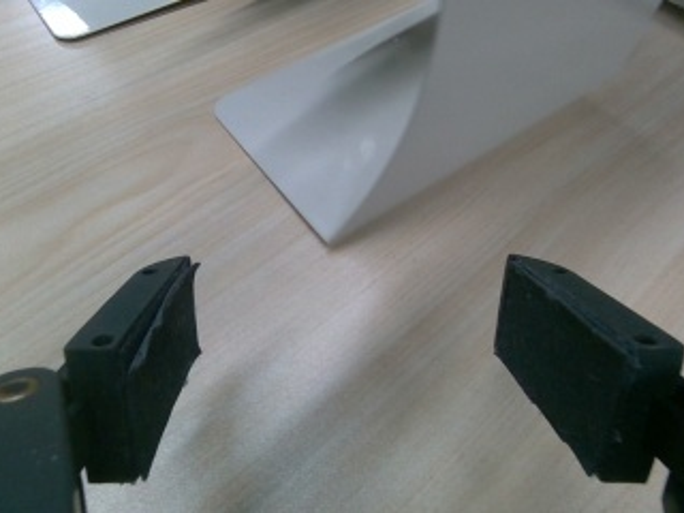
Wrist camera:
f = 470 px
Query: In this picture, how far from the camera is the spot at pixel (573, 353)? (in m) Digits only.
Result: 0.077
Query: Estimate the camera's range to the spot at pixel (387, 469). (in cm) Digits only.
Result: 11.5
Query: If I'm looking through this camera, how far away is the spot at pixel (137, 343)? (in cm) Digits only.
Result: 6.8
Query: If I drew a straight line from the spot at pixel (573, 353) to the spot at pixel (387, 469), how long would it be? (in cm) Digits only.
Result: 5.9
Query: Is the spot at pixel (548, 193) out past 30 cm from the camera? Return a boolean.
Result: False
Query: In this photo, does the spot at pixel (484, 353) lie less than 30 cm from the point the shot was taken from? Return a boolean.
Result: True
